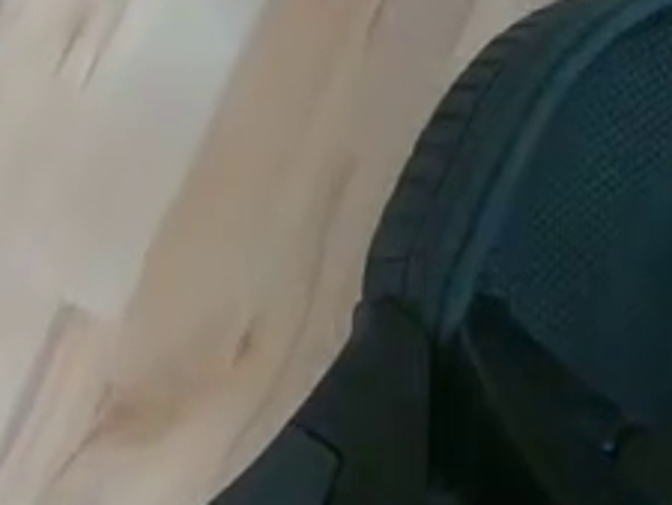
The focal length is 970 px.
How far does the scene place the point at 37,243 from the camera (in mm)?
333

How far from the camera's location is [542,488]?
2.66 inches

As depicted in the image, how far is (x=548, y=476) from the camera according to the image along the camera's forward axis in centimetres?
6.8

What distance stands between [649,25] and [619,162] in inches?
0.76

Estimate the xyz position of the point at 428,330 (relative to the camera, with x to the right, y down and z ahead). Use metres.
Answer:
(0.009, 0.008, 0.098)

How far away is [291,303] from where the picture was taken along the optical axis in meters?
0.358

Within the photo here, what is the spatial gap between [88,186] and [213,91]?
2.17 inches

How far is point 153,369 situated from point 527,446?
0.288m

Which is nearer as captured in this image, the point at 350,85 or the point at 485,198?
the point at 485,198

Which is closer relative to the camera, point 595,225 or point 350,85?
point 595,225

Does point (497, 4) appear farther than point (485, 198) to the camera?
Yes

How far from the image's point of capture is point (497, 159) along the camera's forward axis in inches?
4.52

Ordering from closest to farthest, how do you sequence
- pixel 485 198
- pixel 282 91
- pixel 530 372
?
pixel 530 372 → pixel 485 198 → pixel 282 91

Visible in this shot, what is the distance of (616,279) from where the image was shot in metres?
0.133

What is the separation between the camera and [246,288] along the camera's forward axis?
13.92 inches

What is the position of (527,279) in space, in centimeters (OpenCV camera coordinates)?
(2.5, 0.3, 12.8)

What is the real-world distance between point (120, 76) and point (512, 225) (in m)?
0.237

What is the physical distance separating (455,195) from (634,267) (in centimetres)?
3.6

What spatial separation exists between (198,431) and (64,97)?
0.419ft

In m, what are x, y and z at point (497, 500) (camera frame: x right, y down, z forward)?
(0.013, 0.020, 0.079)

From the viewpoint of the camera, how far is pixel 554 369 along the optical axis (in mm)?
87

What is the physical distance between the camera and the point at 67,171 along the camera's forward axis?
333 millimetres

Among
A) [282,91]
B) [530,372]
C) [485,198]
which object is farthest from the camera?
[282,91]
